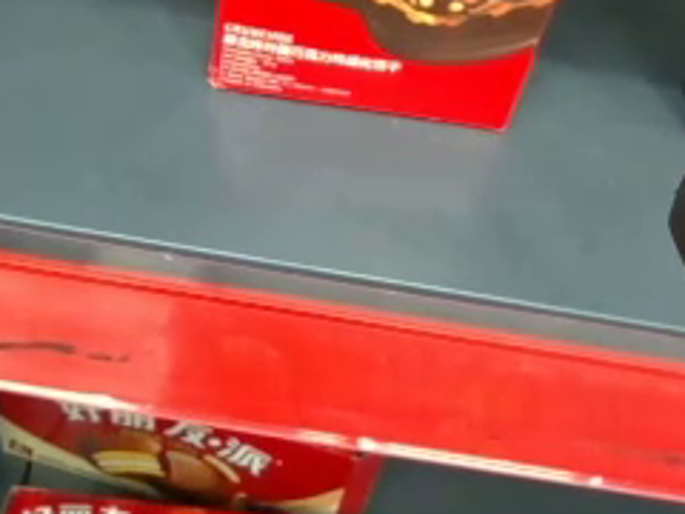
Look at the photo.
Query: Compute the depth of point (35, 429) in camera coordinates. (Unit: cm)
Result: Looks like 61.9 centimeters.
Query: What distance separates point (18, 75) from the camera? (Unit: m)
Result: Close to 0.290 meters.
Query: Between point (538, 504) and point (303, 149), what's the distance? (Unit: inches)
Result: approx 19.3 inches
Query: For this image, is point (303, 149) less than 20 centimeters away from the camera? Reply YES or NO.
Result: NO
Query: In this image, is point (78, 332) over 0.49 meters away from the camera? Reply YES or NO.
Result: NO
